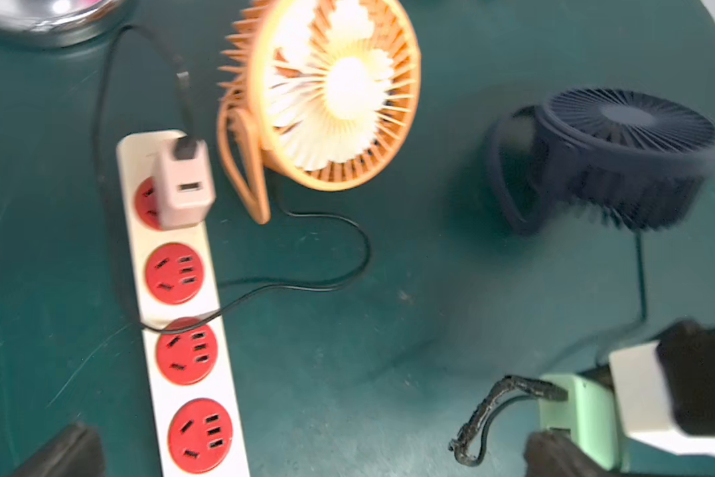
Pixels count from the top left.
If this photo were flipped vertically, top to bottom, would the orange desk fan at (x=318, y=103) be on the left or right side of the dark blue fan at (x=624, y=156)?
left
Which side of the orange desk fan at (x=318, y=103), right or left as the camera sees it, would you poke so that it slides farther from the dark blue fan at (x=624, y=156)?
right
